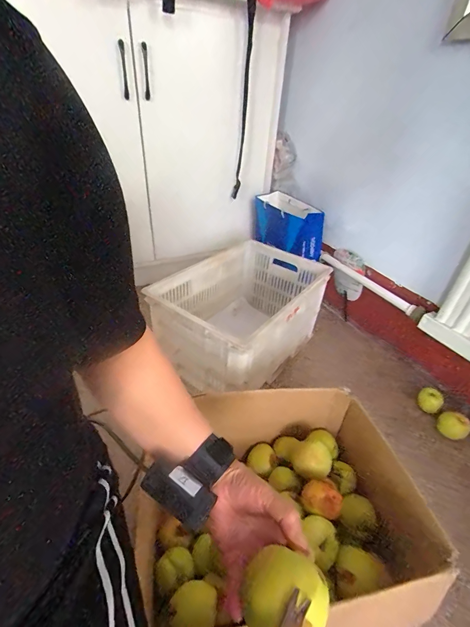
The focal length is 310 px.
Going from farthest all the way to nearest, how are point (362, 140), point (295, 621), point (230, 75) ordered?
point (362, 140)
point (230, 75)
point (295, 621)

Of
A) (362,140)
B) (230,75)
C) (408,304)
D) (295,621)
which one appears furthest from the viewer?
(362,140)

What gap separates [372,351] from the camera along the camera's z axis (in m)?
1.069

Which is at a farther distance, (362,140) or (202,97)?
(362,140)

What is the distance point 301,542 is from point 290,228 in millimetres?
1012

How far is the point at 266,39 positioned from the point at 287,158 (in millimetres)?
379

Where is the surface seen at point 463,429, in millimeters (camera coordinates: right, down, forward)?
(564, 286, 761)

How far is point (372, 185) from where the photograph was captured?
3.912 ft

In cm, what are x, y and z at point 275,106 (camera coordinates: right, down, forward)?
(15.8, -79.6, 118.8)

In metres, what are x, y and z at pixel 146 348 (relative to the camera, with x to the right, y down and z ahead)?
(-0.096, 0.038, 0.334)

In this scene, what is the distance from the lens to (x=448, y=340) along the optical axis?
0.792m

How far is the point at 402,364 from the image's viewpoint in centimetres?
96.7

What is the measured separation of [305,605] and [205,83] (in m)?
1.253

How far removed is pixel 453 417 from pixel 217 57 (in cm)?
123.5

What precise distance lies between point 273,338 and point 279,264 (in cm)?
40.2

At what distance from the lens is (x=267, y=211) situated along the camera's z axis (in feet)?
3.850

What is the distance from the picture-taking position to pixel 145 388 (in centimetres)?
32.5

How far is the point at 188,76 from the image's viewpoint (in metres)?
0.988

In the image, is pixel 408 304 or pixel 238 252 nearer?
pixel 408 304

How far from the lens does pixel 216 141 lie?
113.1 cm

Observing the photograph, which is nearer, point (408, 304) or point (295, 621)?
point (295, 621)

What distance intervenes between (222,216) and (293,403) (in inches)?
32.91

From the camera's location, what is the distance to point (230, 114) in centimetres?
109.6
